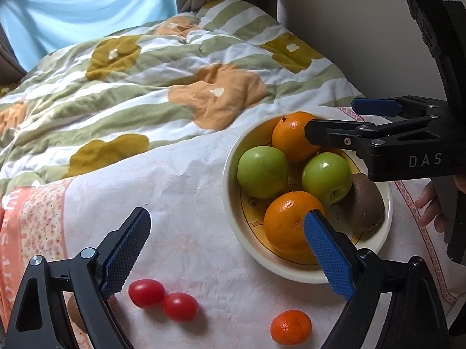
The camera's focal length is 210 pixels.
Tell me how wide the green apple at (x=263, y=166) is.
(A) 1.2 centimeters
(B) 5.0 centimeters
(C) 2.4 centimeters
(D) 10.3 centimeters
B
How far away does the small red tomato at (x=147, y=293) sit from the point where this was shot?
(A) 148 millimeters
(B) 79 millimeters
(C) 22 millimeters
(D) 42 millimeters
A
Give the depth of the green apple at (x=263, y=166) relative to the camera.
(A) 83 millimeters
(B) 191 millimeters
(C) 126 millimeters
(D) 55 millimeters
B
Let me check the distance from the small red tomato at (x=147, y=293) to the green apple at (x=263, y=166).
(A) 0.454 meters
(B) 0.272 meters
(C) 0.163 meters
C
